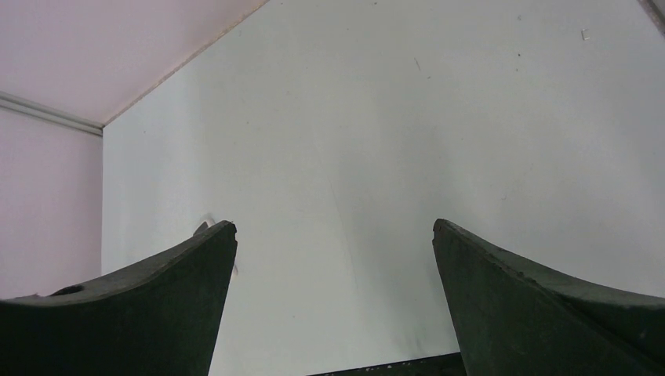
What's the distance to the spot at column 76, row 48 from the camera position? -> 73.2 cm
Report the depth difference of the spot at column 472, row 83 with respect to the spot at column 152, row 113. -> -38.0 cm
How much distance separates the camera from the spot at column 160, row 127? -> 80.3 cm
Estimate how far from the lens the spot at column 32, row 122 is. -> 86.2 cm
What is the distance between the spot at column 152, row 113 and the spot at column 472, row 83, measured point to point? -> 74.5 cm
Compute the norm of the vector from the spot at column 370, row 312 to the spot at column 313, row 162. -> 25.1 cm
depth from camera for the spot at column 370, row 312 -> 46.4 cm
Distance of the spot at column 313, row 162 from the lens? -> 56.1 cm
